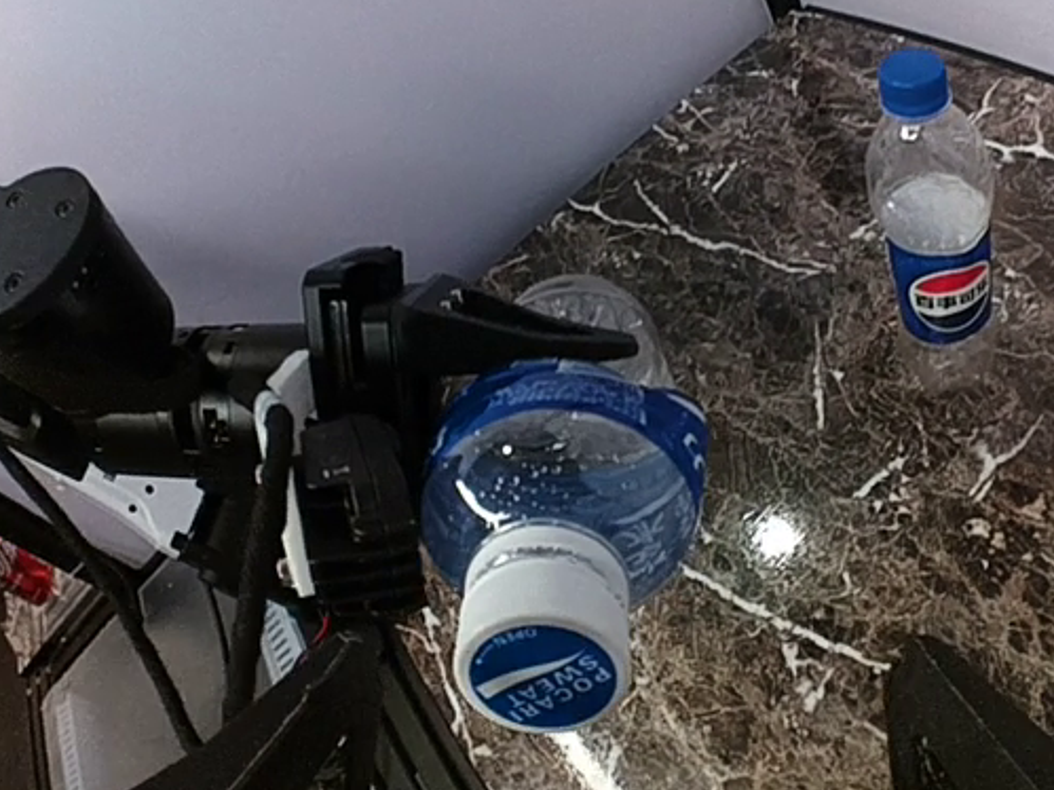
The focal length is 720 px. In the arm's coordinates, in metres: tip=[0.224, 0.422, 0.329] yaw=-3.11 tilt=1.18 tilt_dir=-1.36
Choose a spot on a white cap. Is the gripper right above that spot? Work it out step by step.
White cap: at (541, 638)
Going straight down, the gripper lands at: (868, 767)
Offset right in the image ≈ -0.018 m
Offset up in the image ≈ 0.010 m
Image right, in the arm's axes = (cos(yaw), sin(yaw)) = (cos(-3.11), sin(-3.11)) = (-1.000, -0.032)
Image up, in the arm's axes = (-sin(yaw), cos(yaw)) = (0.032, -1.000)
Move = offset right × image right + offset up × image up = -0.018 × (-1.000, -0.032) + 0.010 × (0.032, -1.000) = (0.018, -0.009) m
Target = tip + move = (0.224, 0.422) + (0.018, -0.009) = (0.242, 0.413) m
Length of the move = √(0.018² + (-0.009)²) = 0.02012 m
Lined up (within 0.02 m)? 0.02012 ≥ 0.02, so no
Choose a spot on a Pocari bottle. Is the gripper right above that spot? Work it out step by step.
Pocari bottle: at (565, 469)
Going straight down, the gripper lands at: (868, 767)
Offset right in the image ≈ -0.027 m
Offset up in the image ≈ 0.054 m
Image right, in the arm's axes = (cos(yaw), sin(yaw)) = (cos(-3.11), sin(-3.11)) = (-1.000, -0.032)
Image up, in the arm's axes = (-sin(yaw), cos(yaw)) = (0.032, -1.000)
Move = offset right × image right + offset up × image up = -0.027 × (-1.000, -0.032) + 0.054 × (0.032, -1.000) = (0.029, -0.053) m
Target = tip + move = (0.224, 0.422) + (0.029, -0.053) = (0.253, 0.369) m
Length of the move = √(0.029² + (-0.053)²) = 0.060 m
Lined up (within 0.02 m)? 0.060 ≥ 0.02, so no
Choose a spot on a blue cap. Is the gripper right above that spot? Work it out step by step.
Blue cap: at (913, 79)
Going straight down, the gripper lands at: (868, 767)
Offset right in the image ≈ 0.090 m
Offset up in the image ≈ 0.232 m
Image right, in the arm's axes = (cos(yaw), sin(yaw)) = (cos(-3.11), sin(-3.11)) = (-1.000, -0.032)
Image up, in the arm's axes = (-sin(yaw), cos(yaw)) = (0.032, -1.000)
Move = offset right × image right + offset up × image up = 0.090 × (-1.000, -0.032) + 0.232 × (0.032, -1.000) = (-0.083, -0.235) m
Target = tip + move = (0.224, 0.422) + (-0.083, -0.235) = (0.141, 0.187) m
Length of the move = √((-0.083)² + (-0.235)²) = 0.249 m
Lined up (within 0.02 m)? 0.249 ≥ 0.02, so no
